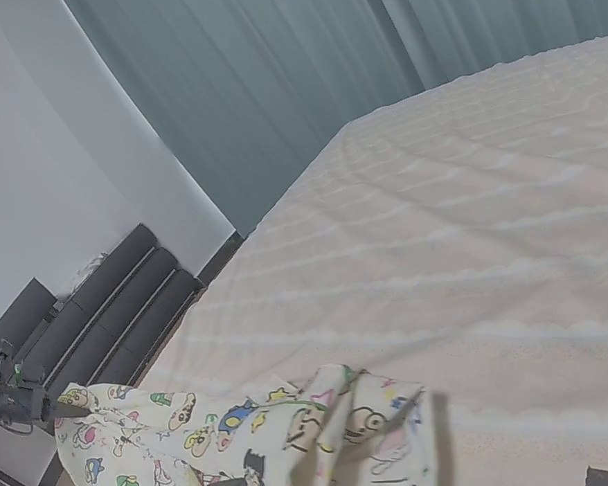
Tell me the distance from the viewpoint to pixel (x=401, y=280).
About 15.2 inches

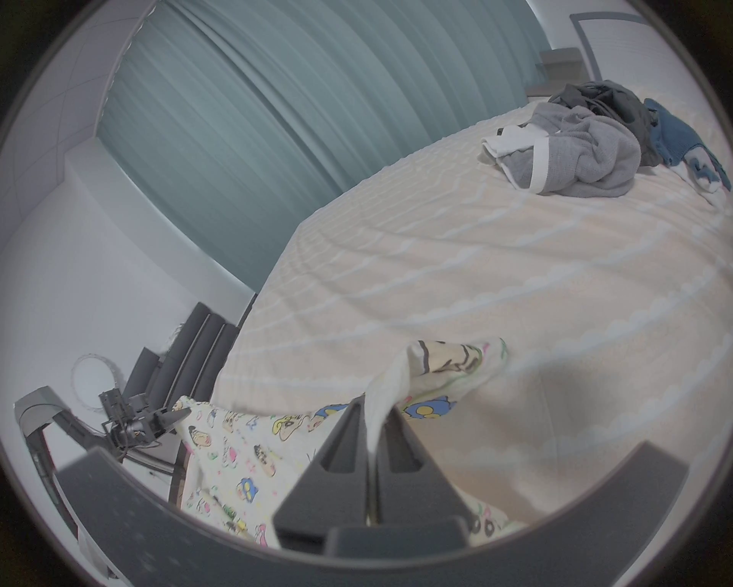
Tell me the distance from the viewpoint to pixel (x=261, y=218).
About 58.8 inches

